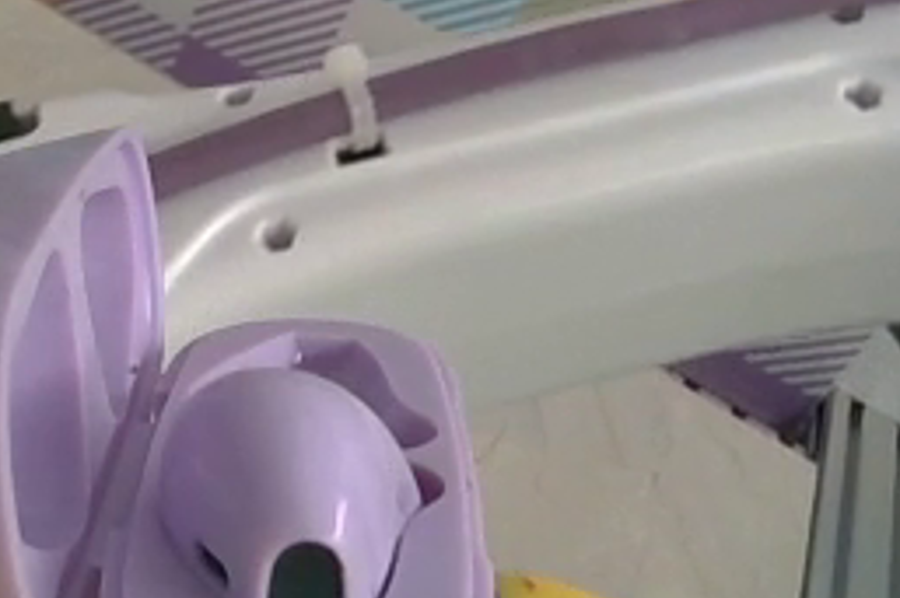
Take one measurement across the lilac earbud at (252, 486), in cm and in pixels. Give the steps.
Real size ≈ 1.3 cm
Endpoints: (165, 451), (399, 546)
Size in the image = √((399 − 165)² + (546 − 451)²) = 253 px
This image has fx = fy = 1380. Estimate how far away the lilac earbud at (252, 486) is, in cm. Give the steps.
Depth = focal length × real size / size in the image = 1380 × 1.3 / 253 = 7.1 cm
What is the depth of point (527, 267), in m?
0.211
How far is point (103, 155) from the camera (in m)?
0.089
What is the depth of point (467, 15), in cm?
79.0
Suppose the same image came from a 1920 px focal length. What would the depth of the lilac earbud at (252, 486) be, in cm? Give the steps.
Depth = focal length × real size / size in the image = 1920 × 1.3 / 253 = 9.9 cm
